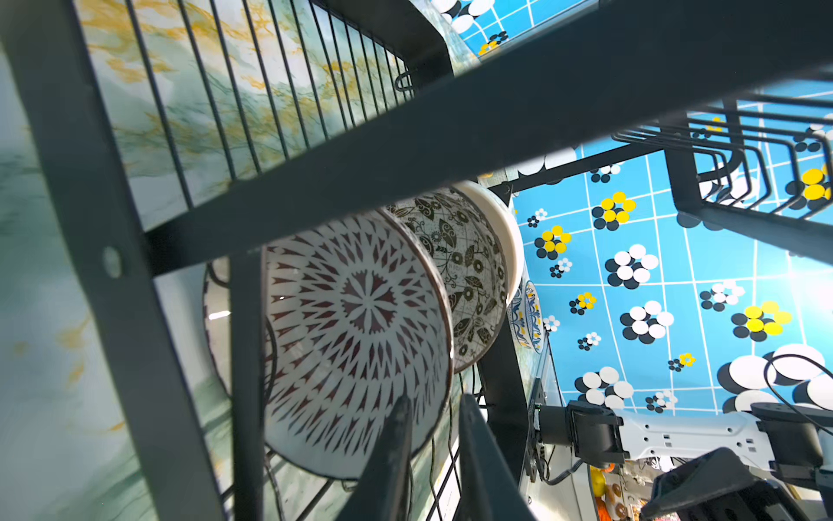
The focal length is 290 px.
**How far does the hand need to go straight ahead to be even with the patterned bowl seen at 357,335 (m)? Digits only.**
0.054

**What direction, left or right, puts the gripper in line with the patterned bowl seen at 357,335?**
left

